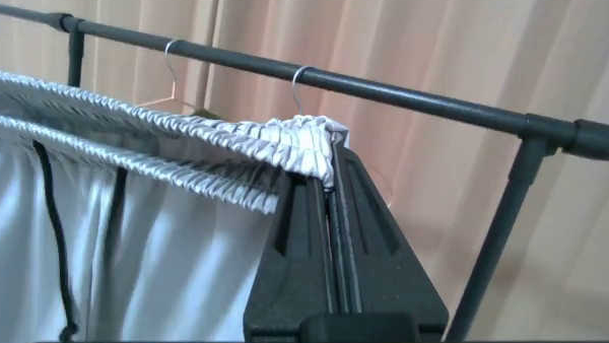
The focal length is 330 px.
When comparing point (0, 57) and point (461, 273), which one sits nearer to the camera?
point (461, 273)

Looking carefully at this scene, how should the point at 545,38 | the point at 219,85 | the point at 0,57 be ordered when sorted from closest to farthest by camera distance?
the point at 545,38, the point at 219,85, the point at 0,57

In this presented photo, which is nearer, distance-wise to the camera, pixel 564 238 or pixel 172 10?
pixel 564 238

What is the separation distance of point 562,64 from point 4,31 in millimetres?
1466

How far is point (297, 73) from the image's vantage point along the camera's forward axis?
36.0cm

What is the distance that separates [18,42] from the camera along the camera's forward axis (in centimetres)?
98.7

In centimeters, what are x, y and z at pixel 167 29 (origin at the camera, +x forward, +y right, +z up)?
(79.1, -33.4, 34.7)

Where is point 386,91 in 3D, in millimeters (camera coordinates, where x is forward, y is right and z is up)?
(331, 83, 81)

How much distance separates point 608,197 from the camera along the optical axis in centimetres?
53.2

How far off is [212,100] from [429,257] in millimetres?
587

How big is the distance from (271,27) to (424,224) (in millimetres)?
512

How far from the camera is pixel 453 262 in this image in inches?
25.37

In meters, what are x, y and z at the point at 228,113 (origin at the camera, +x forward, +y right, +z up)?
(0.767, -0.177, 0.137)

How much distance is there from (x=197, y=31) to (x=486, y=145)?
25.76 inches

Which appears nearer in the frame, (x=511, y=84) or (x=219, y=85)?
(x=511, y=84)

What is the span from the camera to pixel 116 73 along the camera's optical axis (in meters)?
0.849

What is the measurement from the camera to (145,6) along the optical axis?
0.793m

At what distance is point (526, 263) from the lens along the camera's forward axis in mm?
594

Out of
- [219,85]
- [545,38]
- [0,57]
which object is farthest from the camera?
[0,57]

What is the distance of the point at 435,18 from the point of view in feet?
1.865

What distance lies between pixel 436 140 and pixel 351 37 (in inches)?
10.02

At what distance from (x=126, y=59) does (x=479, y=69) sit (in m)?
0.811

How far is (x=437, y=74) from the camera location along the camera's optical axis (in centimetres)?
58.5
